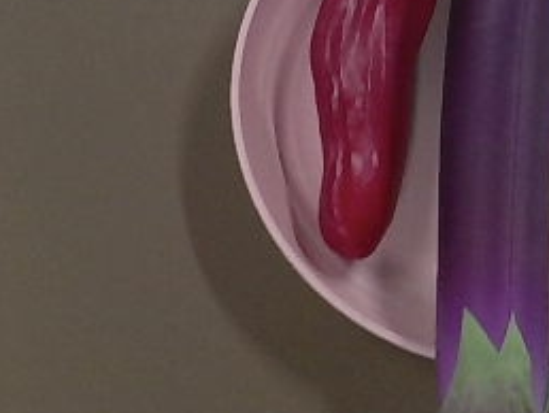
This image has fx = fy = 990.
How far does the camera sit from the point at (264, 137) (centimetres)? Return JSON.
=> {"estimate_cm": 38.2}
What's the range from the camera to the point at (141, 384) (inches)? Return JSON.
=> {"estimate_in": 14.6}
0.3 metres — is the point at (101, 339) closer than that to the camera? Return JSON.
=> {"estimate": false}
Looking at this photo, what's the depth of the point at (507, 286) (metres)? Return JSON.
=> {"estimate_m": 0.337}
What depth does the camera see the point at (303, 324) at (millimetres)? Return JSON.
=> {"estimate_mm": 386}
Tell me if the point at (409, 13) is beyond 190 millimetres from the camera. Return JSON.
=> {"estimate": true}
